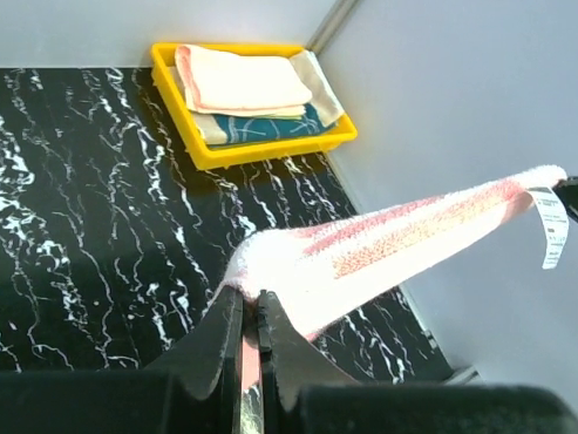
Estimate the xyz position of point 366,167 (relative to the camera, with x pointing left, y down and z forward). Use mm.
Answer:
(-162, -104, 987)

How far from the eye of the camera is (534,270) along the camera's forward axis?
775 mm

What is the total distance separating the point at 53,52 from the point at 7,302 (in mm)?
417

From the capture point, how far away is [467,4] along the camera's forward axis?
2.573 feet

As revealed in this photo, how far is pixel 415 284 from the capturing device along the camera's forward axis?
0.92 metres

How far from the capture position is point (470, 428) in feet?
0.10

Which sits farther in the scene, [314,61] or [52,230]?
[314,61]

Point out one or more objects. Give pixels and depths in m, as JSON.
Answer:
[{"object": "yellow tray", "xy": [235, 147], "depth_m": 0.830}]

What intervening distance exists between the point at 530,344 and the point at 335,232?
77.5 cm

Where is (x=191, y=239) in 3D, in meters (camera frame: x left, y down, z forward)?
(0.154, 0.036, 0.712)

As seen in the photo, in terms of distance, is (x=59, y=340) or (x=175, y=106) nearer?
(x=59, y=340)

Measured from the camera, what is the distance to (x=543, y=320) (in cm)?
77.9

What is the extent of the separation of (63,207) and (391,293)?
1.936ft

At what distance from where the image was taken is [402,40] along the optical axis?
881 mm

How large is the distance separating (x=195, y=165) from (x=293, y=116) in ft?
0.80

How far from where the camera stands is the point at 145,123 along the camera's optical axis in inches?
30.86

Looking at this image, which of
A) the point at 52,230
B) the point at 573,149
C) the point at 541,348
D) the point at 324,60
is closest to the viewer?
the point at 52,230

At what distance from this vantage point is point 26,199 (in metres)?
0.61
